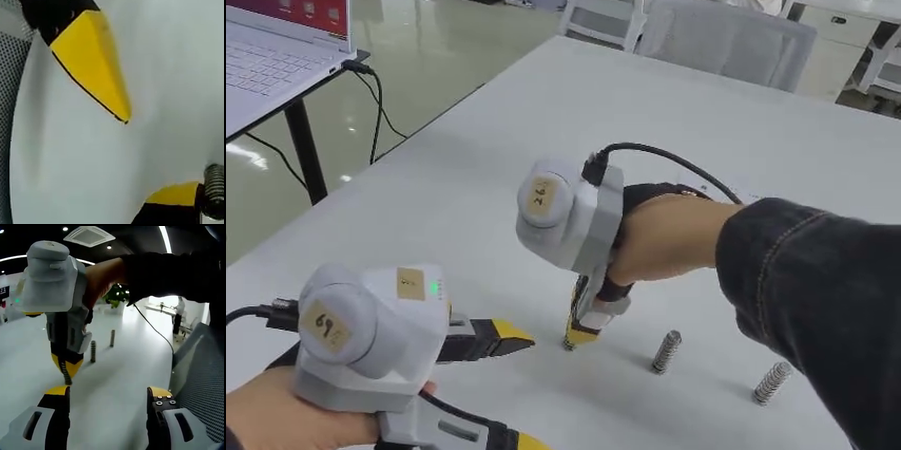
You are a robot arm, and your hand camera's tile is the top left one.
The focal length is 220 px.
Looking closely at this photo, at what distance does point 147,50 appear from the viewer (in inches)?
5.98

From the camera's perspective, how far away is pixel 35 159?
0.640 feet

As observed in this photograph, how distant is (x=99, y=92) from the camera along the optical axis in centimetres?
8.0

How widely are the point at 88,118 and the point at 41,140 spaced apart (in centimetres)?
5.5

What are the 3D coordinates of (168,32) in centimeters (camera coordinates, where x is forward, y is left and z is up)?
(14.6, -3.7, 5.6)

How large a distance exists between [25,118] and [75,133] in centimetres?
6.2

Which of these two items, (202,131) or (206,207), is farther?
(202,131)

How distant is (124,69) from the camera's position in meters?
0.159

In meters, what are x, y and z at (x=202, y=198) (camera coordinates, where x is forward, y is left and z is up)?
(0.095, -0.040, -0.043)

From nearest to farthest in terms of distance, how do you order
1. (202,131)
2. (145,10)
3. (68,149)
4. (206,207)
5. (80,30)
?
(80,30) < (206,207) < (202,131) < (145,10) < (68,149)

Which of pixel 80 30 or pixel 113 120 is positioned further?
pixel 113 120

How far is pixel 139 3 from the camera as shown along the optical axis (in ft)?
0.515

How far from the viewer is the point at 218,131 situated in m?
0.129

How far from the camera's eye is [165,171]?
143mm

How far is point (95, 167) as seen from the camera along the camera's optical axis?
167 mm

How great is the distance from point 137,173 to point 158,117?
0.138 feet

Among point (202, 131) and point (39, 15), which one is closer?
point (39, 15)

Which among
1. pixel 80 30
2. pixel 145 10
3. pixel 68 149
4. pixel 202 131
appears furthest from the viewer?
pixel 68 149

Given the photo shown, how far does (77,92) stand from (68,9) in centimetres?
10.6

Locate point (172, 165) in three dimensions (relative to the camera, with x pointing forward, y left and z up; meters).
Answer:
(0.142, -0.038, -0.036)

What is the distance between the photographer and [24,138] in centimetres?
20.2

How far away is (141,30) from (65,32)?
9.6cm

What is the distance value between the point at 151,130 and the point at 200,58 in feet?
0.194
